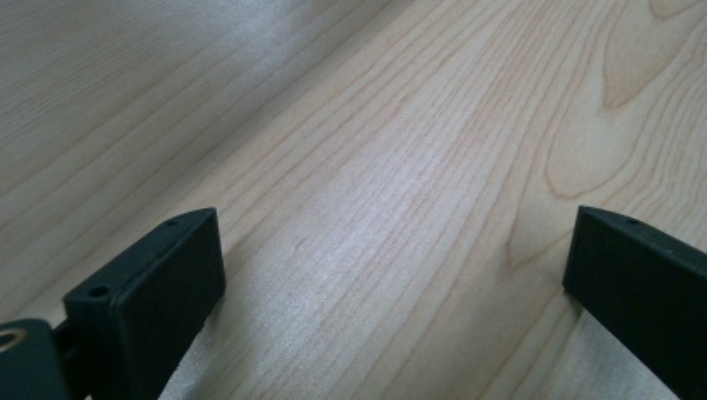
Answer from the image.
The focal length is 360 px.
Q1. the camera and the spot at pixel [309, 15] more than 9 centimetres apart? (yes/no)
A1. yes

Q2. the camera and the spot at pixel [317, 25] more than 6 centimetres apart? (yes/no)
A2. yes

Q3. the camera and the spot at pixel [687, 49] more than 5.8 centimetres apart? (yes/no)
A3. yes

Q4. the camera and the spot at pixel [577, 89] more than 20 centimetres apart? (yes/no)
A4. no

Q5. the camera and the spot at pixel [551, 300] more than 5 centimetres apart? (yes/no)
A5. yes

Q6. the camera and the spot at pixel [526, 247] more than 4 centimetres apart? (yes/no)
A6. yes

